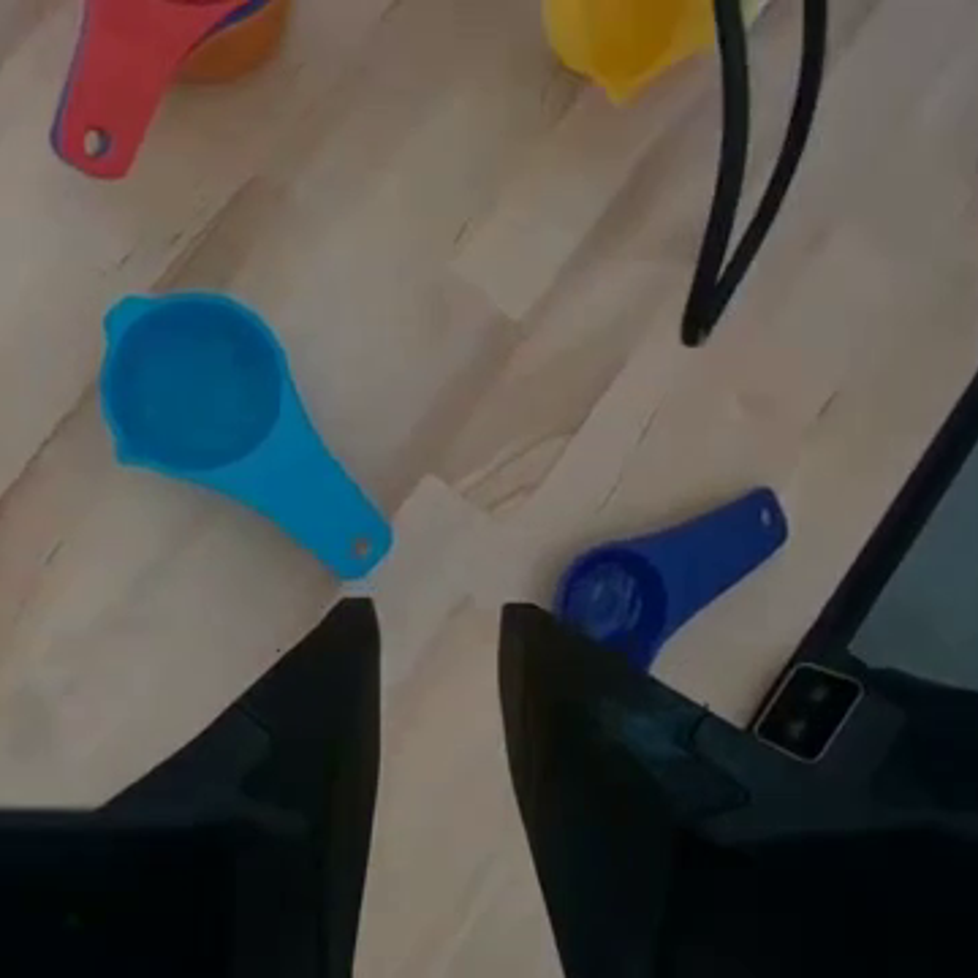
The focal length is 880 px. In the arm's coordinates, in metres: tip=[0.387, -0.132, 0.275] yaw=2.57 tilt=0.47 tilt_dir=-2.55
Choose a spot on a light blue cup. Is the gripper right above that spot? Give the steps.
Light blue cup: at (232, 422)
Going straight down, the gripper lands at: (274, 594)
Offset right in the image ~ -0.020 m
Offset up in the image ~ 0.070 m
Image right, in the arm's axes = (cos(yaw), sin(yaw)) = (cos(2.57), sin(2.57)) = (-0.841, 0.541)
Image up, in the arm's axes = (-sin(yaw), cos(yaw)) = (-0.541, -0.841)
Move = offset right * image right + offset up * image up = -0.020 * (-0.841, 0.541) + 0.070 * (-0.541, -0.841) = (-0.021, -0.070) m
Target = tip + move = (0.387, -0.132) + (-0.021, -0.070) = (0.366, -0.202) m
Length of the move = sqrt((-0.021)**2 + (-0.070)**2) = 0.073 m
Lined up (within 0.02 m)? 0.073 >= 0.02, so no
